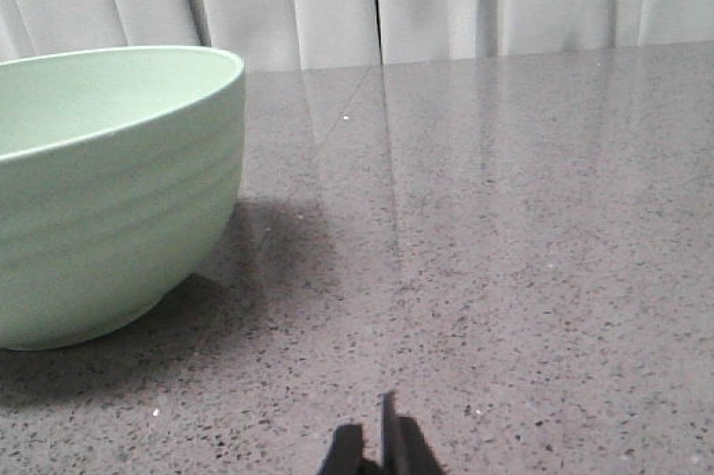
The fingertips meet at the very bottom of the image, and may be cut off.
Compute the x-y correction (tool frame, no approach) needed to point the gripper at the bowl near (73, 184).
4 inches left / 1 inch up
